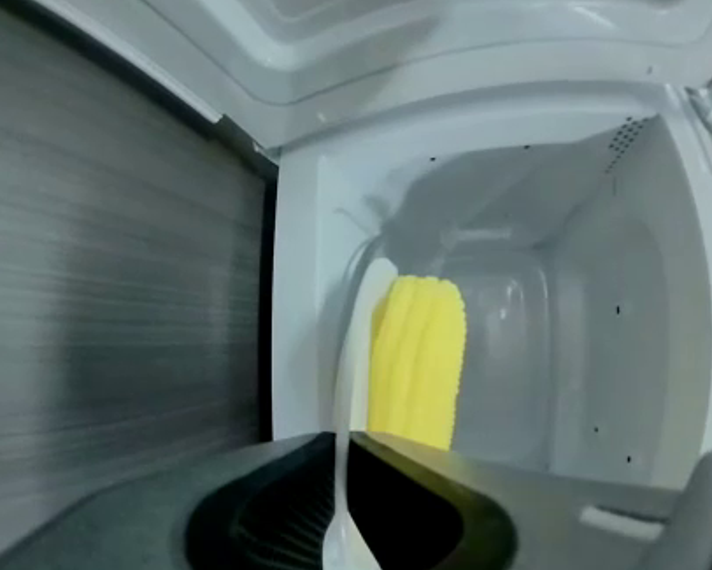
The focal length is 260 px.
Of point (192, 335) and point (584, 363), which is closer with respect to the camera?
point (192, 335)

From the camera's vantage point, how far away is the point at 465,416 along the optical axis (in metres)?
0.301

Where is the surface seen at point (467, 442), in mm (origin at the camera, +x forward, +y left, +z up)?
(292, -145, -200)

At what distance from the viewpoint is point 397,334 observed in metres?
0.134

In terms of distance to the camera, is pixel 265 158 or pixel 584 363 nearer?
pixel 265 158

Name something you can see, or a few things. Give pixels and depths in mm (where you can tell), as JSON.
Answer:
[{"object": "yellow corn", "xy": [416, 362], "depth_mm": 131}, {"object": "thin white plate", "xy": [356, 374]}]

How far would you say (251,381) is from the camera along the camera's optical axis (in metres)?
0.136

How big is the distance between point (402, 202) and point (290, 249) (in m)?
0.123

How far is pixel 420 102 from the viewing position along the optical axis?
0.366 ft

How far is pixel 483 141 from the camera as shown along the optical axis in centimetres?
12.7

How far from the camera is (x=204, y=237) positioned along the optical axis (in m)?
0.117

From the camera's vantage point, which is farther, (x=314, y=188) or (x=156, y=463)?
(x=314, y=188)

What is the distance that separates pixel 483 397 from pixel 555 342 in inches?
4.38

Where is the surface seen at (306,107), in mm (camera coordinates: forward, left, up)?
(116, 23, 87)

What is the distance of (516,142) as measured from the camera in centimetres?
12.4

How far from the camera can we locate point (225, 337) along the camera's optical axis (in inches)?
4.85

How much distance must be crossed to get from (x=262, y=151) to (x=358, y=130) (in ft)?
0.186

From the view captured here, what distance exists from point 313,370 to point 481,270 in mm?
284
